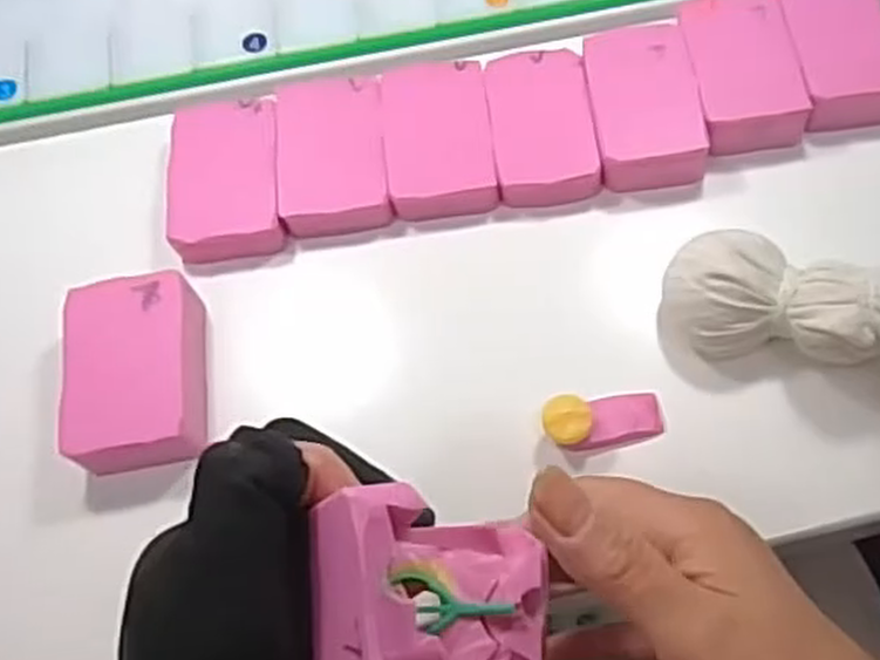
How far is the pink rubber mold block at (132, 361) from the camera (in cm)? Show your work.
Edges: (132, 275), (132, 471)
Real size ≈ 7.6 cm
Size in the image = 471 - 275 = 196 px
Focal length ≈ 920 px
Distance = focal length · real size / size in the image = 920 · 7.6 / 196 = 35.7 cm
